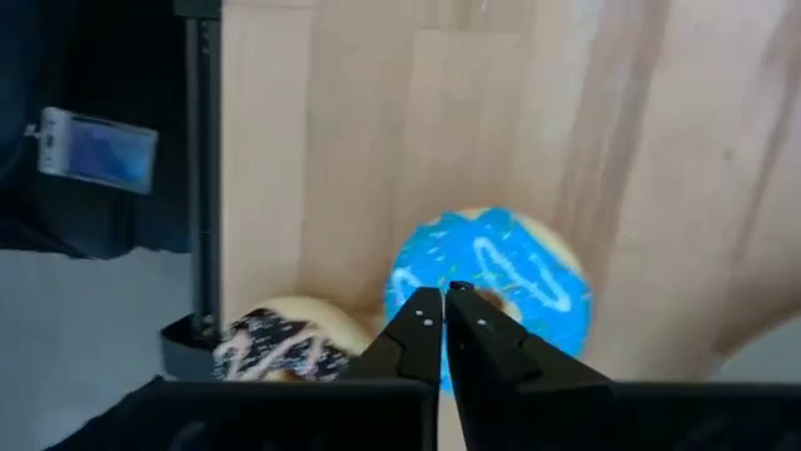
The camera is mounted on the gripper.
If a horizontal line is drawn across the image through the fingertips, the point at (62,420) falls below it.
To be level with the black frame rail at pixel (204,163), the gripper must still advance 106 millimetres.
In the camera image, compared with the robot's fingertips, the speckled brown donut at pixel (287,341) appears lower.
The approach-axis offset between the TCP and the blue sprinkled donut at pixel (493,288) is 37 millimetres.
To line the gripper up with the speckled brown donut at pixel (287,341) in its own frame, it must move 55 millimetres down.
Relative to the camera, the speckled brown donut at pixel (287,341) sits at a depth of 179 millimetres.
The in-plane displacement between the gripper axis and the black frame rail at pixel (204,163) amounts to 110 millimetres left and 14 millimetres up.
